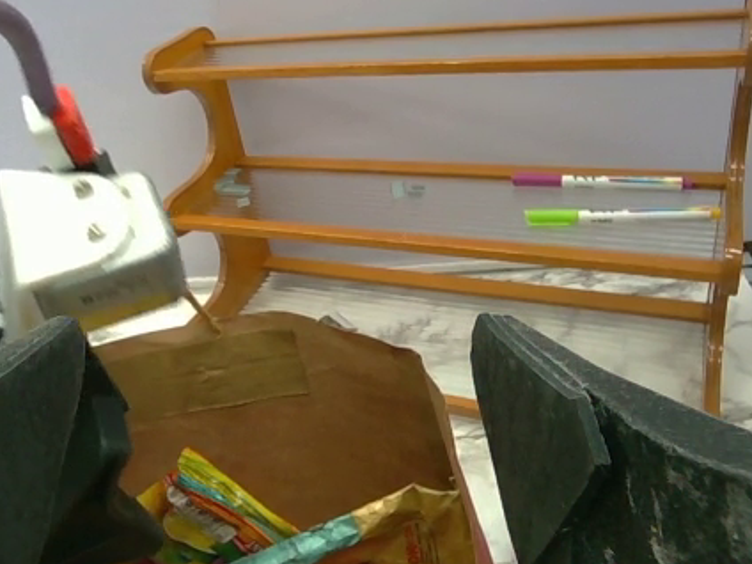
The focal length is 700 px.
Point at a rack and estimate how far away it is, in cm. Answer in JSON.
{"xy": [701, 252], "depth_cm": 49.0}
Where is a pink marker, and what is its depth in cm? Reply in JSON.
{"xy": [571, 181], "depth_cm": 58.9}
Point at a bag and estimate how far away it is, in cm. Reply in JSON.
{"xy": [318, 415], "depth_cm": 37.6}
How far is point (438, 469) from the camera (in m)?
0.344
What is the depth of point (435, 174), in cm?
65.9
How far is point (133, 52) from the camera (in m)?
0.741
